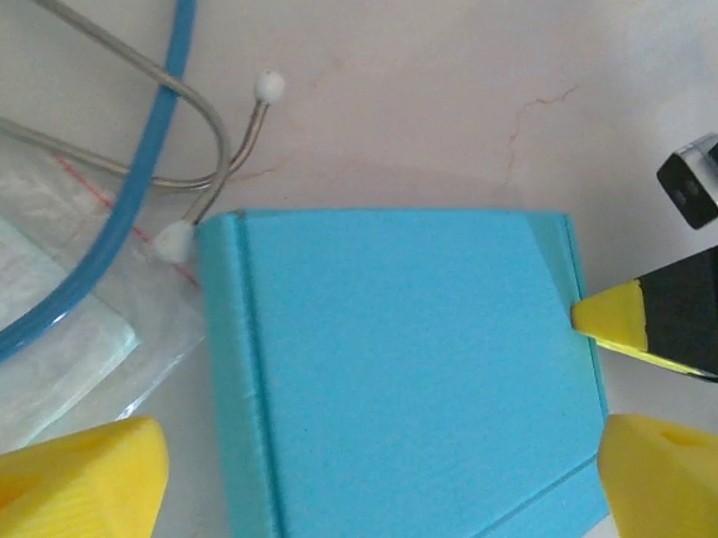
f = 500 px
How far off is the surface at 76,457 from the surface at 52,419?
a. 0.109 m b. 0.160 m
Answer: a. 0.109 m
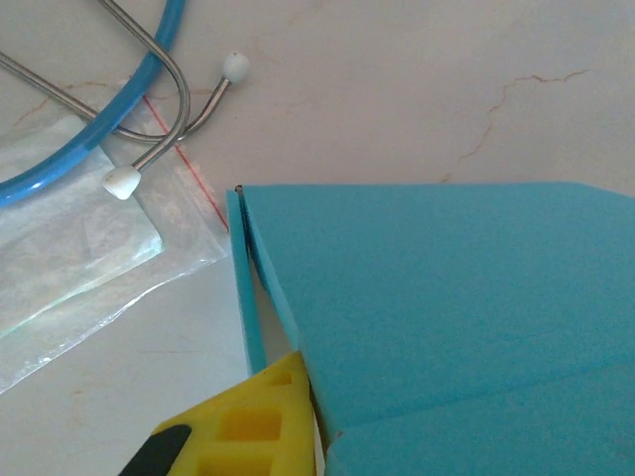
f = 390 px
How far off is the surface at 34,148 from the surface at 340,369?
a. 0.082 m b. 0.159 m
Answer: b. 0.159 m
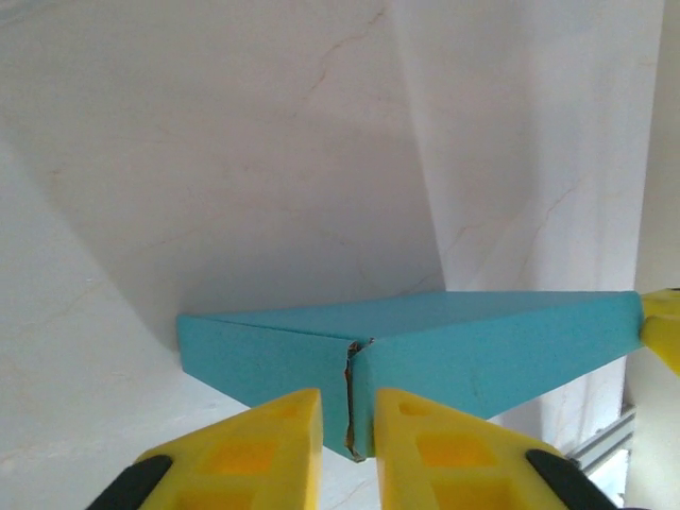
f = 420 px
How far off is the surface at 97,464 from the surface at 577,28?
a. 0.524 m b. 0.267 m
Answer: a. 0.524 m
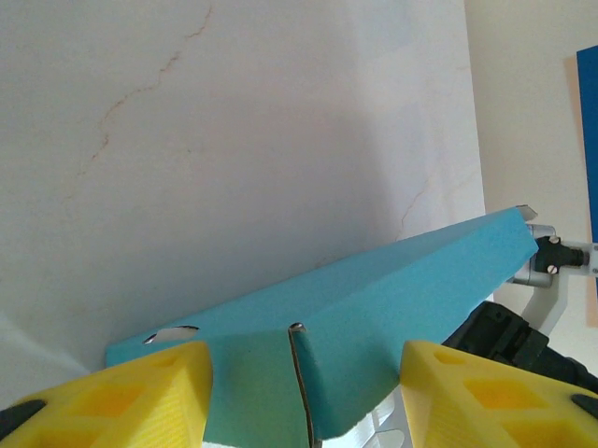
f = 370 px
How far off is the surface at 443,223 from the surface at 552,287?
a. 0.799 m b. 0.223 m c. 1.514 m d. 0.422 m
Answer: b. 0.223 m
